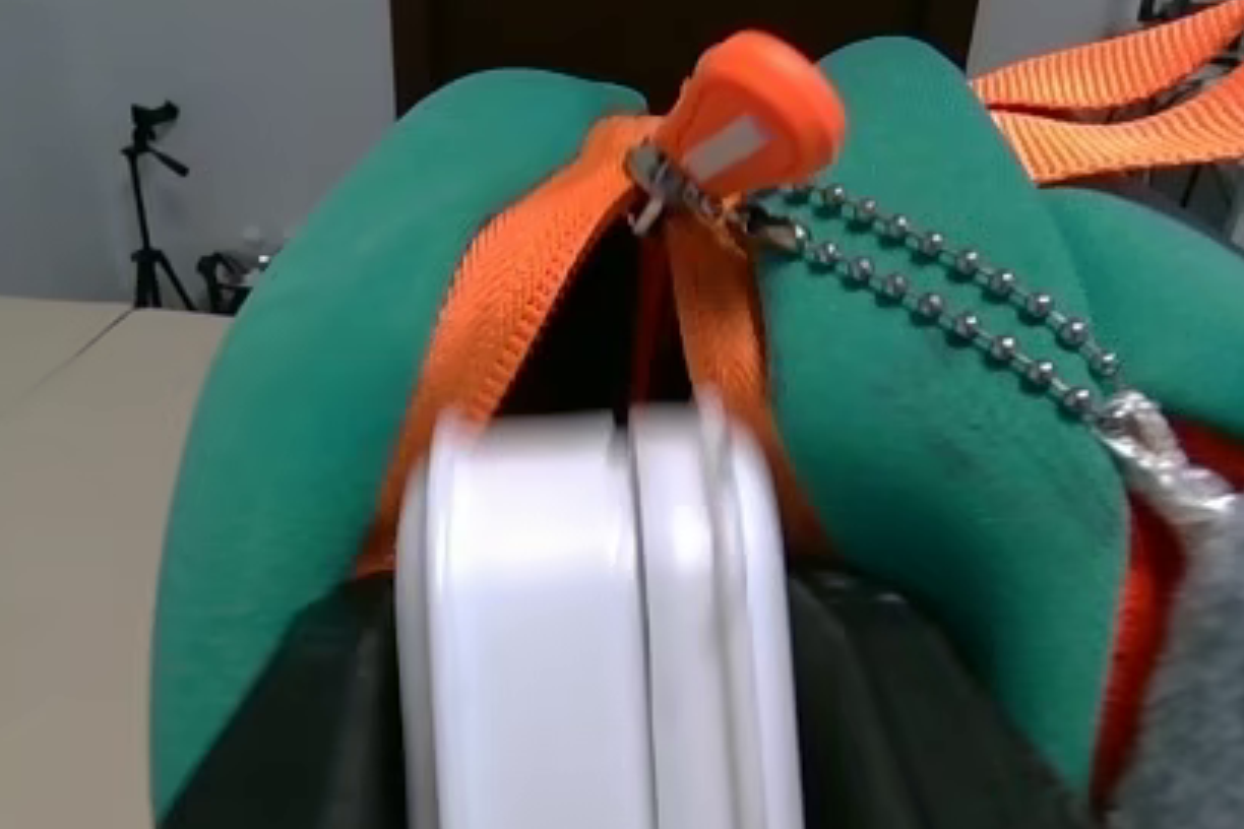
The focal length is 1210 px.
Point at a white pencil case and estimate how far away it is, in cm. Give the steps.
Location: (605, 708)
Edge pixels: (408, 769), (797, 741)
Apparent span = √((797 − 408)² + (769 − 741)²) = 390 px
Real span ≈ 3.0 cm
Distance = focal length × real span ÷ apparent span = 1210 × 3.0 ÷ 390 = 9.3 cm
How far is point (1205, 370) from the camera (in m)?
0.114
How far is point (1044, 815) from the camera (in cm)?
7.8
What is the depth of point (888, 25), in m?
2.088
